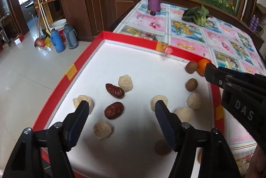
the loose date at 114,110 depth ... 14 cm
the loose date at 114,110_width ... 3 cm
